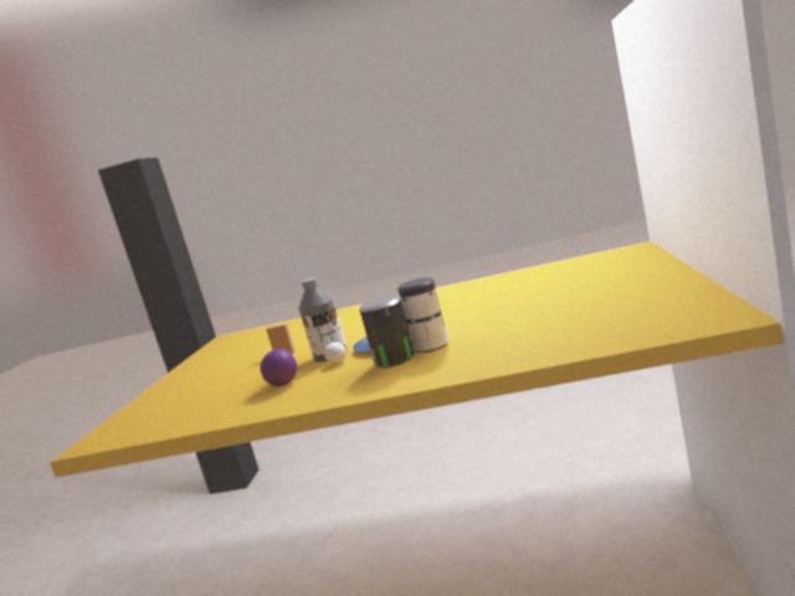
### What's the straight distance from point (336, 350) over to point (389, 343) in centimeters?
13.9 centimetres

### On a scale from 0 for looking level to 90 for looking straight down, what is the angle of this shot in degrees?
12°

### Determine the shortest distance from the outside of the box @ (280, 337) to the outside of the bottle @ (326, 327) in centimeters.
8.8 centimetres

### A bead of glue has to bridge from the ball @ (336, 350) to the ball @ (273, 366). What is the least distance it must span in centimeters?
5.7 centimetres

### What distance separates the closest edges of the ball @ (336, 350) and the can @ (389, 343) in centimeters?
7.2 centimetres

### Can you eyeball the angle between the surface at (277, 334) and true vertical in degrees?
1°

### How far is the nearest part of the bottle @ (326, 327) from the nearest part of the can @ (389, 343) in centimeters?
11.6 centimetres

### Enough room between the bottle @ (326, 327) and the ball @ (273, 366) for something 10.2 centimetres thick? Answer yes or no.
no

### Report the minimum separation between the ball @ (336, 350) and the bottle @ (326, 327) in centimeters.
1.5 centimetres

